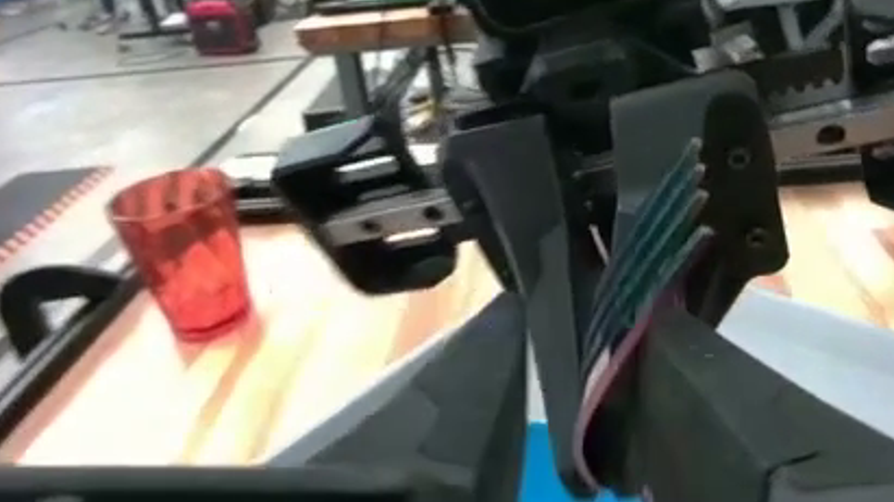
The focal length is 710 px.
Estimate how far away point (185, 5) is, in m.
5.010
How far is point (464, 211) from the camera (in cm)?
17.7
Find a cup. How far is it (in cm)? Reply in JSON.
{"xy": [172, 211], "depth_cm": 50.9}
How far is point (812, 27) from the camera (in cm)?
186.7
